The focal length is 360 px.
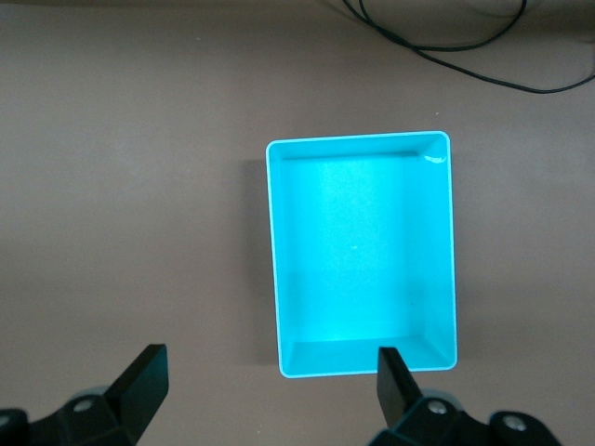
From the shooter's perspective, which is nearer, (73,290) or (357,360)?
(357,360)

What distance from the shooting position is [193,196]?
574mm

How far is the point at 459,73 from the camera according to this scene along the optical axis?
1.826 feet

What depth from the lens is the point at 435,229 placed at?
0.50 m

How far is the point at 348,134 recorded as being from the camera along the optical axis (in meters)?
0.56

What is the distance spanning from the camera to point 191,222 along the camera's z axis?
576 millimetres

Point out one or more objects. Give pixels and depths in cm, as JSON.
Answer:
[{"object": "empty bin", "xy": [362, 252], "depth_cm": 57.1}]

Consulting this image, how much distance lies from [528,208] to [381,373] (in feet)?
1.79

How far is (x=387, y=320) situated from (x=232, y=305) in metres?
0.25

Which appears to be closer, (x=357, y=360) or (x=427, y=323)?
(x=357, y=360)

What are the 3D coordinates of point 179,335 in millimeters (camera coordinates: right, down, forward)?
(-196, 182, 586)

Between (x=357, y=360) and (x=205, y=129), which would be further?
(x=205, y=129)

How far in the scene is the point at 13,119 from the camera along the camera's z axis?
0.57 meters

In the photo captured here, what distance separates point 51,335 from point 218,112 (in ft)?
1.51

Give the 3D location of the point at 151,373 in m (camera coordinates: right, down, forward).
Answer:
(-0.056, 0.056, 0.133)

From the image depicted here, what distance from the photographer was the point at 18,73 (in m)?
0.57

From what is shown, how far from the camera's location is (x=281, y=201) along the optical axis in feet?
1.81

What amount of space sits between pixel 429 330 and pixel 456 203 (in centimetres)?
20.2
